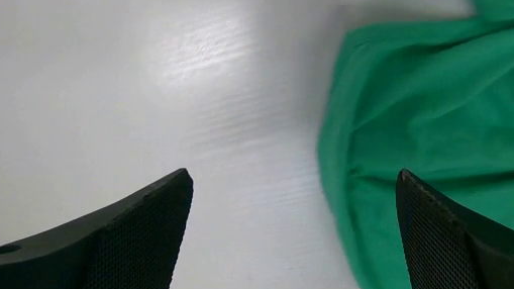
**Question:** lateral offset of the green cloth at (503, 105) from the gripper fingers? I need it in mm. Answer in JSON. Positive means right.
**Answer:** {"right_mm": 119}

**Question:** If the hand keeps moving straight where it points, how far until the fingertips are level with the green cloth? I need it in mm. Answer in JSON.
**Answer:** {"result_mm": 75}

